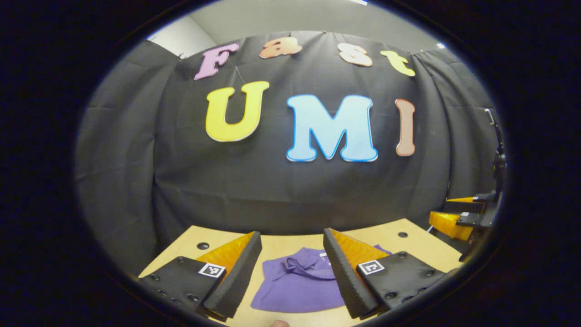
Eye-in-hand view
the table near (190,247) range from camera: 0.418 metres
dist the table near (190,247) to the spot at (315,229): 0.595 metres
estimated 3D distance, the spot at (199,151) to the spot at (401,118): 1.088 metres
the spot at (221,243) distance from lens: 0.503 metres
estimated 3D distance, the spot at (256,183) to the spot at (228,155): 0.205 metres
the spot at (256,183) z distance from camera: 0.643 metres
